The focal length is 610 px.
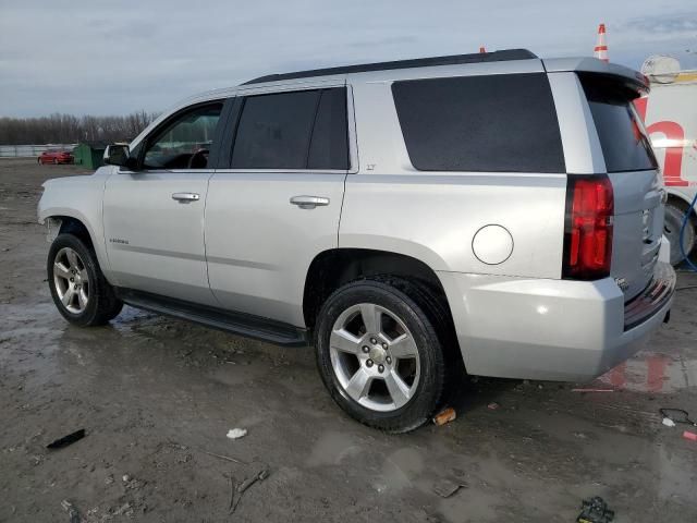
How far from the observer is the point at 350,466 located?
3.07 metres

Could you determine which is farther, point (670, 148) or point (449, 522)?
point (670, 148)

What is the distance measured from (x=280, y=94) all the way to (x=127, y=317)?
2.93m

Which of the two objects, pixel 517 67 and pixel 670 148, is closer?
pixel 517 67

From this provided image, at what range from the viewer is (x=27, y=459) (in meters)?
3.13

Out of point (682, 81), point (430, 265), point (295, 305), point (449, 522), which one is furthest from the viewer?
point (682, 81)

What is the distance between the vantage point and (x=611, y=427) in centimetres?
350

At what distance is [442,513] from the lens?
2680mm

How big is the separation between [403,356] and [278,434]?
0.83m

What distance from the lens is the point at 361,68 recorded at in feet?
12.0

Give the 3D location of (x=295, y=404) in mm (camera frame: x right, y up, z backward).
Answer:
(-328, -890, -3803)

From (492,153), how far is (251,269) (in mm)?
1675

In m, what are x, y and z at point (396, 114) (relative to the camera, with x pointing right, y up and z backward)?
(0.26, 0.80, -3.34)

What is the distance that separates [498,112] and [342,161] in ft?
3.05

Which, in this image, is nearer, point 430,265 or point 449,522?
point 449,522

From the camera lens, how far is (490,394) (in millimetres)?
3967

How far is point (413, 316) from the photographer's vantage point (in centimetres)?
316

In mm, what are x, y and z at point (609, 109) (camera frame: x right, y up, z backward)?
(1344, 783, -3152)

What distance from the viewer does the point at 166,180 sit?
4410mm

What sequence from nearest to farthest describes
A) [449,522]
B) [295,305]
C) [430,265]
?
[449,522]
[430,265]
[295,305]

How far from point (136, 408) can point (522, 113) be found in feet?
9.12

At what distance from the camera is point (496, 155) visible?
2.98m

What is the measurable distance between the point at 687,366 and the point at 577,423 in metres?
1.48
